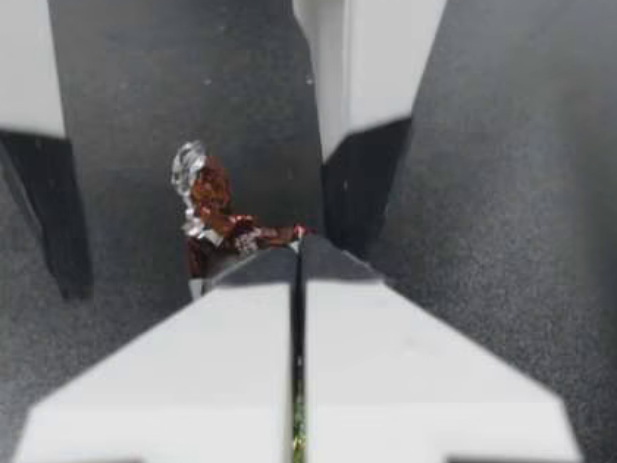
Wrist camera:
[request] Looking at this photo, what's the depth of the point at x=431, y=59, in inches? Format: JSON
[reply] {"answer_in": 15.8}
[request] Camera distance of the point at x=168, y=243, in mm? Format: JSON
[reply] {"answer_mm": 357}
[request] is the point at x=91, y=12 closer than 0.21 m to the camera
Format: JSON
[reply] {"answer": false}
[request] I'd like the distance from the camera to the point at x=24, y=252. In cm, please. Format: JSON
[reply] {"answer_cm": 35.8}
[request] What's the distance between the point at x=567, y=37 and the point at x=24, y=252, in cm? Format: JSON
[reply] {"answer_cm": 24.3}
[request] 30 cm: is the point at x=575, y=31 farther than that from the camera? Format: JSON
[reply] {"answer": true}
